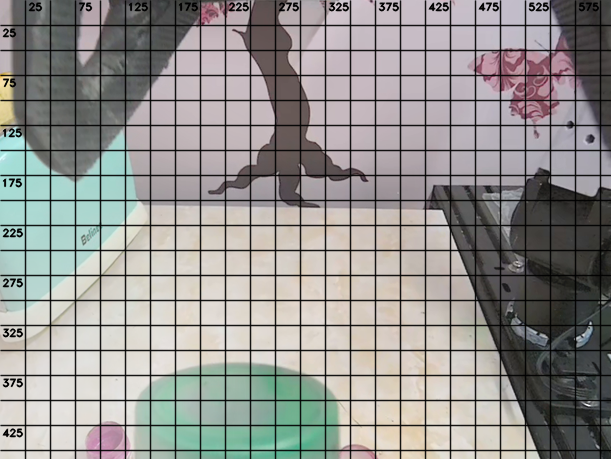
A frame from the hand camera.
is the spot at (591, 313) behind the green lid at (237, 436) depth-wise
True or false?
true
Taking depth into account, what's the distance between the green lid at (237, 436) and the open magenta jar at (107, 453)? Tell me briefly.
About 33.9 cm.
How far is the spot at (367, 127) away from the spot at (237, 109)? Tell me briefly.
Estimated: 19.9 cm.
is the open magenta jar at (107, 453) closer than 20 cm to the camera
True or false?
false
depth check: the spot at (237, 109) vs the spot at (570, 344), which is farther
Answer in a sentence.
That's the spot at (237, 109).
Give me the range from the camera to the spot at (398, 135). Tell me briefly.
Maybe 77.9 cm.
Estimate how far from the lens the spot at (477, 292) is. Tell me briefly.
57.0 cm or so.
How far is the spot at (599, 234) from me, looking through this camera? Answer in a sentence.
It's 40.8 cm away.
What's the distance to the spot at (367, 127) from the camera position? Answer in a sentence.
It's roughly 77.1 cm from the lens.
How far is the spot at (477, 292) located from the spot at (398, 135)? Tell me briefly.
Estimated: 29.2 cm.
